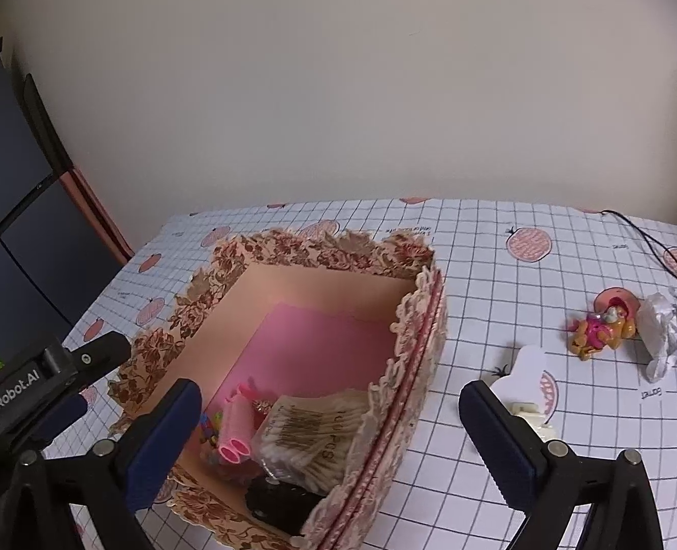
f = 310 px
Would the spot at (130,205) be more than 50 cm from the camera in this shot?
yes

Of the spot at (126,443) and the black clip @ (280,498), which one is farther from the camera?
the black clip @ (280,498)

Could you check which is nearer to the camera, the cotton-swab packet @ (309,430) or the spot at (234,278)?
the cotton-swab packet @ (309,430)

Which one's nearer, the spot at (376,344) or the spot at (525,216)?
the spot at (376,344)

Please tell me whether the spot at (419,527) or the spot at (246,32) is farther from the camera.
the spot at (246,32)

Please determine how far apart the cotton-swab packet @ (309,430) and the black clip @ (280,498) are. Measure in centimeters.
5.3 cm

